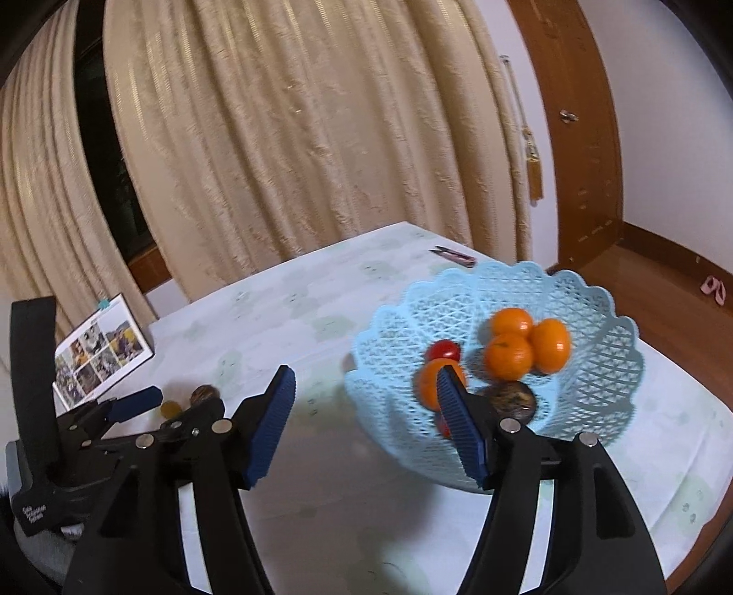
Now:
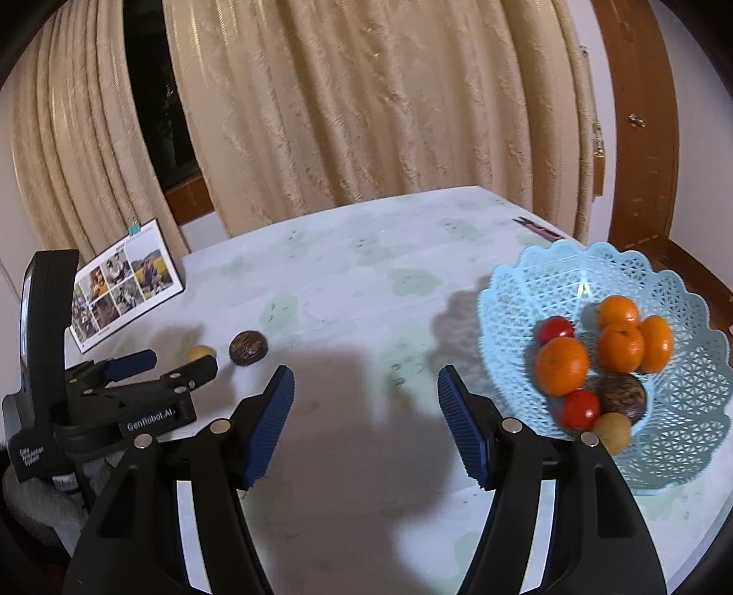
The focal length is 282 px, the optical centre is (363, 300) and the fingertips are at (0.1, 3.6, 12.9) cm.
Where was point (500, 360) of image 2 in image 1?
[379, 387]
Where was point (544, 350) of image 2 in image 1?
[424, 372]
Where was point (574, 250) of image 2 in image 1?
[462, 275]
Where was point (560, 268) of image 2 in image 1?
[450, 295]
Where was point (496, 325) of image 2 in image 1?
[379, 357]
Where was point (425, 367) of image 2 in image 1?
[334, 399]
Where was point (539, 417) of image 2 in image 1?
[422, 429]
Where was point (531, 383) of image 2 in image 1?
[417, 401]
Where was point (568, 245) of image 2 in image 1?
[454, 272]
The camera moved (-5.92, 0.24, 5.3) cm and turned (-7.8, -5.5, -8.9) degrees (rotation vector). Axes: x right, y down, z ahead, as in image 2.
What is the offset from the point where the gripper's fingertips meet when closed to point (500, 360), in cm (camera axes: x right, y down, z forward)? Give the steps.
Same point in image 1: (379, 387)
Lens distortion: too large to triangulate
Depth: about 14.6 cm
Right of the camera: about 7.8 cm
Down from the camera: about 3.5 cm
Offset = (right, down, depth) - fingertips = (7.8, 3.5, 14.6) - (0.1, 3.6, 12.9) = (7.7, -0.1, 1.7) cm
Between the fingers? no
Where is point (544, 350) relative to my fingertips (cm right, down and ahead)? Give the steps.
Same point in image 1: (424, 372)
Lens distortion: too large to triangulate
Depth: about 15.1 cm
Right of the camera: about 11.5 cm
Down from the camera: about 3.2 cm
Offset = (right, down, depth) - fingertips = (11.5, 3.2, 15.1) - (0.1, 3.6, 12.9) = (11.4, -0.4, 2.2) cm
Between the fingers? no
